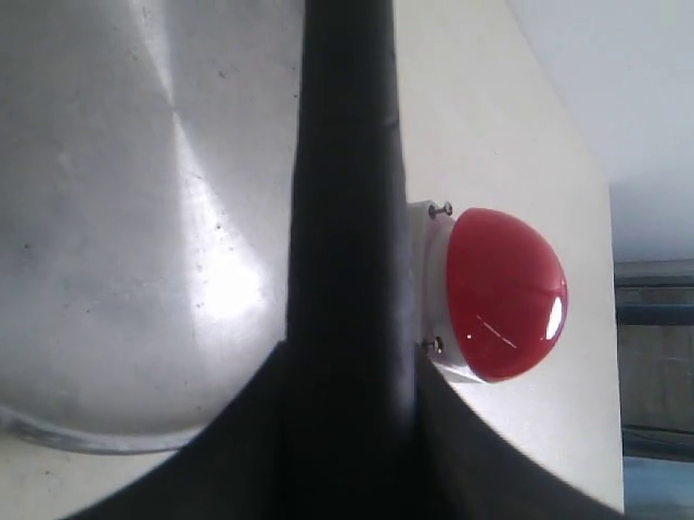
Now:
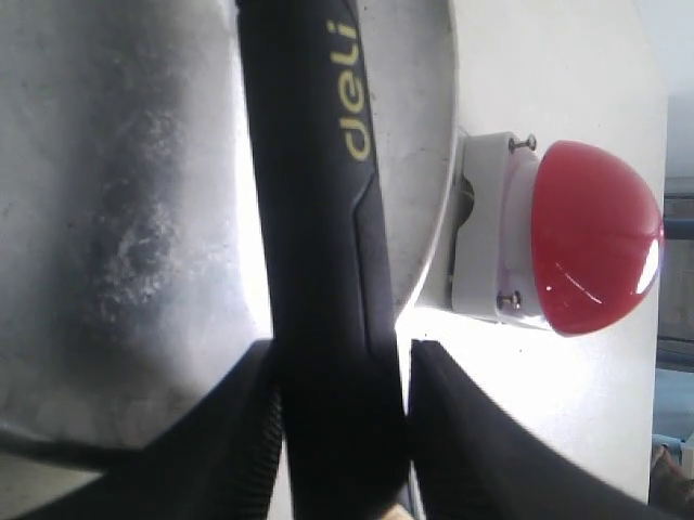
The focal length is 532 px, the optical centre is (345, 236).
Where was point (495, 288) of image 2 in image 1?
[420, 336]
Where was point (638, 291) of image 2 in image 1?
[547, 337]
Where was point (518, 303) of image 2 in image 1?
[440, 348]
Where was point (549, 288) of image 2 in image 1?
[469, 336]
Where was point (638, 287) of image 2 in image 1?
[547, 334]
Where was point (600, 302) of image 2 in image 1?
[515, 347]
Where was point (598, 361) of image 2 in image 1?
[553, 433]
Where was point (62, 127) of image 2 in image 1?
[25, 170]
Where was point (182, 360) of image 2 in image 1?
[114, 370]
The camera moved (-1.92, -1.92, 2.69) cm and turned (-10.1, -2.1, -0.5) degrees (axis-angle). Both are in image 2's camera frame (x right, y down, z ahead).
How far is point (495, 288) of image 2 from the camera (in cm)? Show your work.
Same point in image 1: (420, 336)
Lens distortion: small
Corrected for the turn = (420, 336) rotated by (10.1, 2.1, 0.5) degrees = (438, 242)
Disparity in x = 438 − 495 = -57 px
Pixels from centre = 438 − 345 = 93 px
Depth = (focal length × move right − pixels from centre × move ahead) ÷ disparity = (532 × (-1.92) − 93 × 2.69) ÷ (-57) = (-1021.44 − 250.17) ÷ (-57) = -1271.61 ÷ (-57) = 22.3 cm
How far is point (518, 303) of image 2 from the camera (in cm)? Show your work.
Same point in image 1: (440, 348)
Lens distortion: small
Corrected for the turn = (440, 348) rotated by (10.1, 2.1, 0.5) degrees = (458, 254)
Disparity in x = 458 − 518 = -60 px
Pixels from centre = 458 − 345 = 113 px
Depth = (focal length × move right − pixels from centre × move ahead) ÷ disparity = (532 × (-1.92) − 113 × 2.69) ÷ (-60) = (-1021.44 − 303.97) ÷ (-60) = -1325.41 ÷ (-60) = 22.1 cm
